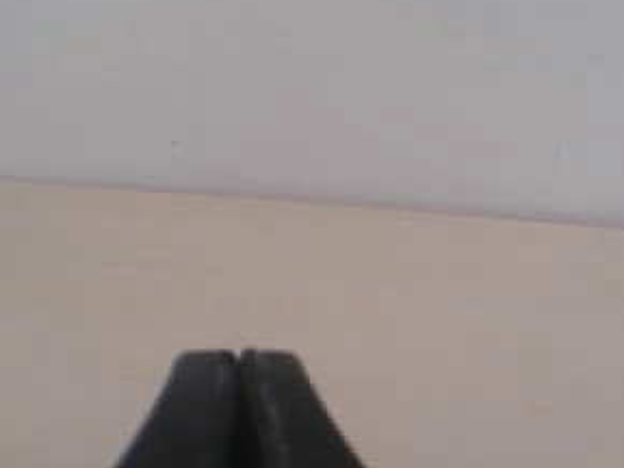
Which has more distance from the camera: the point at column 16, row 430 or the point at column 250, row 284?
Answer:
The point at column 250, row 284.
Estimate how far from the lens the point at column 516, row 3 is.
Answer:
657 millimeters.
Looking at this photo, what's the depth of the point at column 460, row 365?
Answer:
568 millimeters.
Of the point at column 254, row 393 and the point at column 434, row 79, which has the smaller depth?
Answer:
The point at column 254, row 393.
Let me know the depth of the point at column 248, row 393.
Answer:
105 millimeters.
